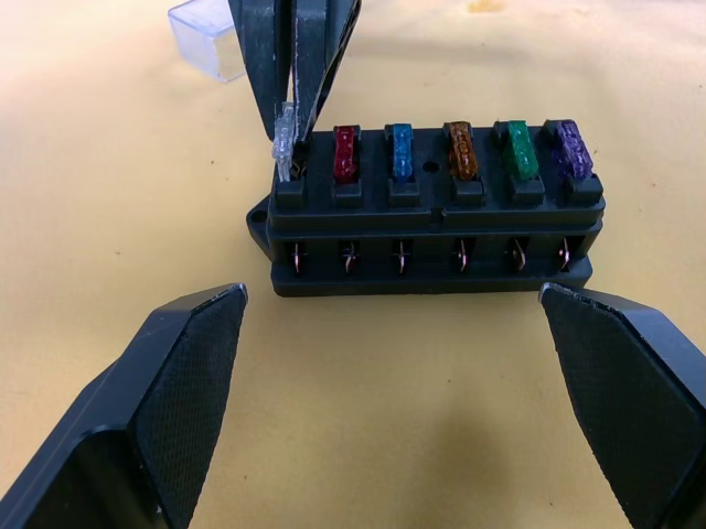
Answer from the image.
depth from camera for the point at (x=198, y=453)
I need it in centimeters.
7.3
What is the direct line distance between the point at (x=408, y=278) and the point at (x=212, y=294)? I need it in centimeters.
5.9
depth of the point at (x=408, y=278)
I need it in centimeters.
12.7
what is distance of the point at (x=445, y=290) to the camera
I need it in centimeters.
13.0
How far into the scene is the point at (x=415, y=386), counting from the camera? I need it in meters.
0.114
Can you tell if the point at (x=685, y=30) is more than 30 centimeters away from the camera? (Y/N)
N
